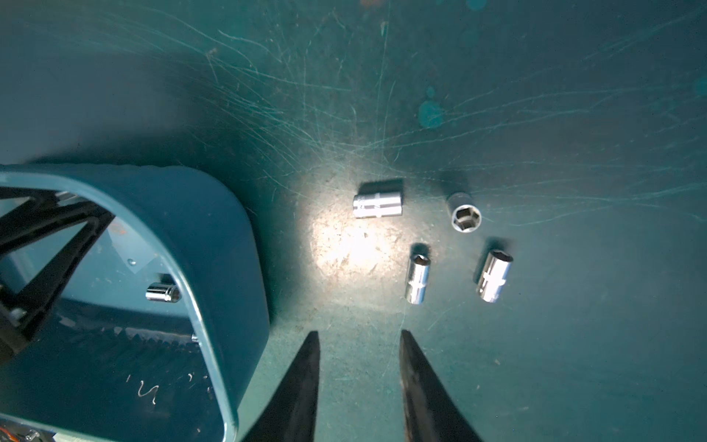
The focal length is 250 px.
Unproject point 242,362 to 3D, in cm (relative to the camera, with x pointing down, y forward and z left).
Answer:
(7.4, 13.1, 5.8)

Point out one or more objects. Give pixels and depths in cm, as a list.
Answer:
- tabletop (573, 344): 15.2 cm

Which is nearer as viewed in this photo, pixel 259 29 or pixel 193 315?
pixel 193 315

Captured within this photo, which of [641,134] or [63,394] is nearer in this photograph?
[641,134]

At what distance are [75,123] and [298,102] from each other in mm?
153

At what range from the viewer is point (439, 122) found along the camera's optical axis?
0.12 m

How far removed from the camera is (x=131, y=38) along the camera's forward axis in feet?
0.44

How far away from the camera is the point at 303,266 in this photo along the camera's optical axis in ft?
0.55

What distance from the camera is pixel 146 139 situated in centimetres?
15.5

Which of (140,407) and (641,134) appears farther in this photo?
(140,407)

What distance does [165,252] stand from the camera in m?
0.09

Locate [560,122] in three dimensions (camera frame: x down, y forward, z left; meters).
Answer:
(-0.040, 0.114, -0.097)

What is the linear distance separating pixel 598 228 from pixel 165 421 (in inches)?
10.89

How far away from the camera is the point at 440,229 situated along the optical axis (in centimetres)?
14.2

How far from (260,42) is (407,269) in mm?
142

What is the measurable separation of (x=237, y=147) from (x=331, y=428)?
232 mm

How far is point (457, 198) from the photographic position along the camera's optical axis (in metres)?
0.13

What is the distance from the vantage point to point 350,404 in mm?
205
